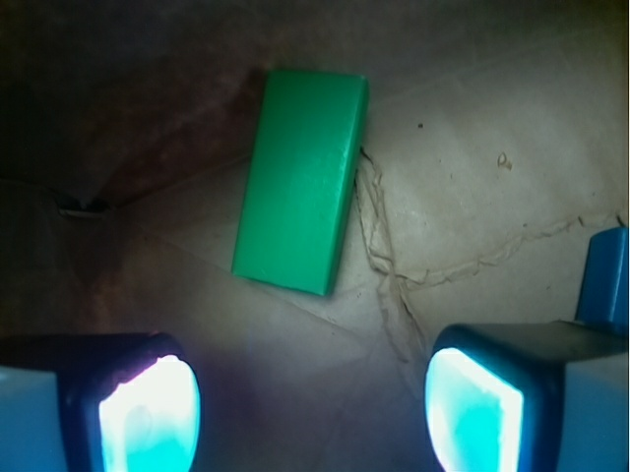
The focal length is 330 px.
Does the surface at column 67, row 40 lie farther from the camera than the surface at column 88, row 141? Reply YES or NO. NO
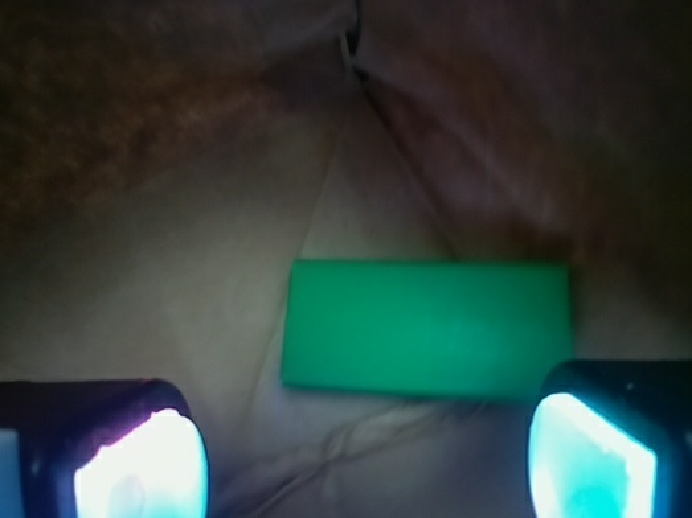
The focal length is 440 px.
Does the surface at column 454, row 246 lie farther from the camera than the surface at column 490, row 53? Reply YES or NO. YES
